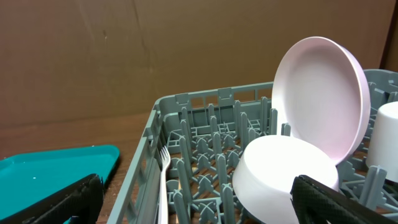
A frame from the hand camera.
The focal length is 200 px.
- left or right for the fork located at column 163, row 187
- left
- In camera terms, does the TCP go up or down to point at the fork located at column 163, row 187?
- down
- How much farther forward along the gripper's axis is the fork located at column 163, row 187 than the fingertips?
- 0.153 m
